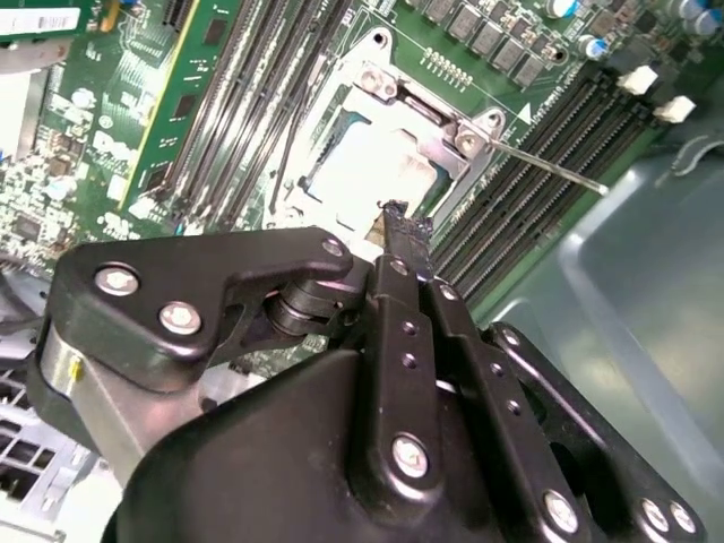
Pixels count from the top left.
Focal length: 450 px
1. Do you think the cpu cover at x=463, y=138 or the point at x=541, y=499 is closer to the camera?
the point at x=541, y=499
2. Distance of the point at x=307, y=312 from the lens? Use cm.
10.9 cm
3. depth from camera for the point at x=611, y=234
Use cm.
19.1 cm
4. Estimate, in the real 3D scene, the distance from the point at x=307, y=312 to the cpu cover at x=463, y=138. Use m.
0.111 m
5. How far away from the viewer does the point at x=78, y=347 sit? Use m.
0.069 m
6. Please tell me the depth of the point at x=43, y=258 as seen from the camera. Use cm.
22.8 cm
